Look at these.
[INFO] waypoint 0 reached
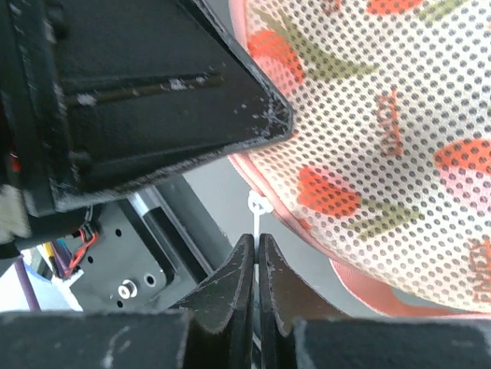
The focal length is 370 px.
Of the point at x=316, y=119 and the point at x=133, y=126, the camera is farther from the point at x=316, y=119.
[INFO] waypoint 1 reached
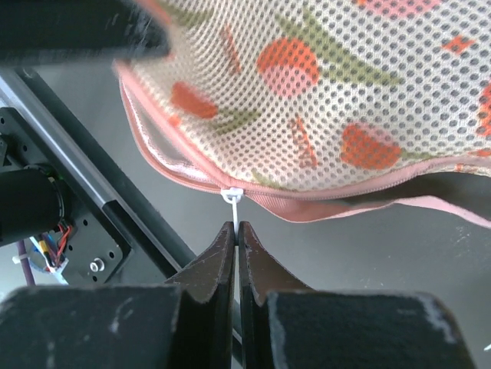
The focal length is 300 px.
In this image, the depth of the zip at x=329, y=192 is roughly 11 cm.
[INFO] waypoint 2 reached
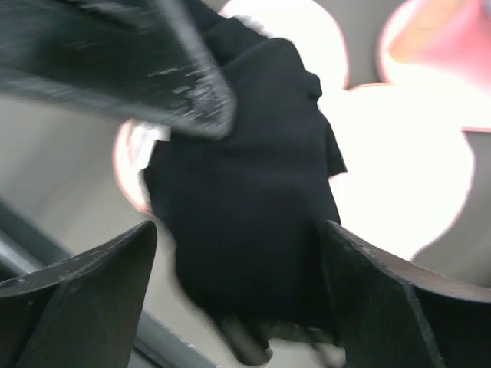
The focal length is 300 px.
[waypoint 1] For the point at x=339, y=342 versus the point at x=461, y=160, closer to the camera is the point at x=339, y=342.
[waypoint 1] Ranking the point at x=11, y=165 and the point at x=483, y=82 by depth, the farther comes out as the point at x=11, y=165.
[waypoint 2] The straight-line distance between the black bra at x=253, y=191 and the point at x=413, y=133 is 33 cm.
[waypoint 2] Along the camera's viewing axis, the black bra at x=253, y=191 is 13 cm out.
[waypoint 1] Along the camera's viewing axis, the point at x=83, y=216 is 28 cm out.
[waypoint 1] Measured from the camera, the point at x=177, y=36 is 12 cm away.
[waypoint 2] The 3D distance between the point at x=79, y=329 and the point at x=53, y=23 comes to 7 cm.
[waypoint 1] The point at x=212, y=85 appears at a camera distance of 12 cm.
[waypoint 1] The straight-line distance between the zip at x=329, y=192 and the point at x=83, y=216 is 25 cm.
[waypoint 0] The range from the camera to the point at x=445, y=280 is 11 cm.
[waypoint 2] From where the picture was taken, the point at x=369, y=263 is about 9 cm away.
